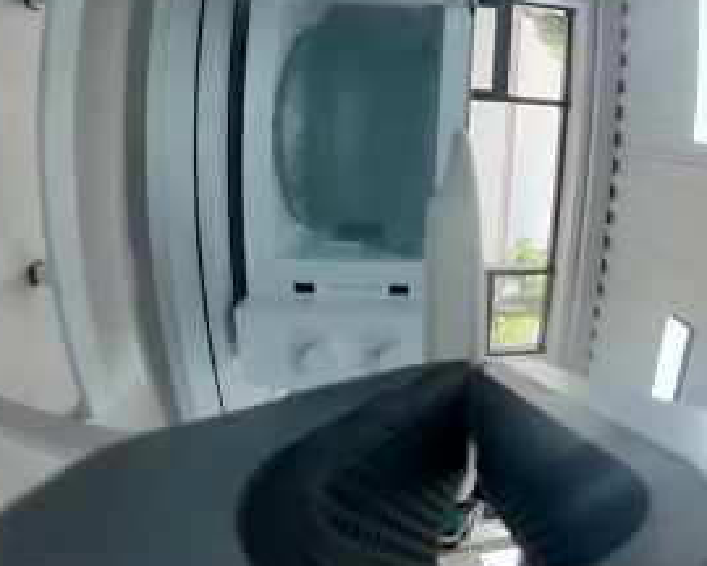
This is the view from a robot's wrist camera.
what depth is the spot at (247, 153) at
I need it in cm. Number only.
35.1
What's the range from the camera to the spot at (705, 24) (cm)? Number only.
98.5
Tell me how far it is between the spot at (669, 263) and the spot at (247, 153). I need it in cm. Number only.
256.1
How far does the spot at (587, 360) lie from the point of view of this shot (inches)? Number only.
122.8
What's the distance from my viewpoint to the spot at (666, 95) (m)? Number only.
1.723
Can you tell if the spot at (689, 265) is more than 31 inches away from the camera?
yep
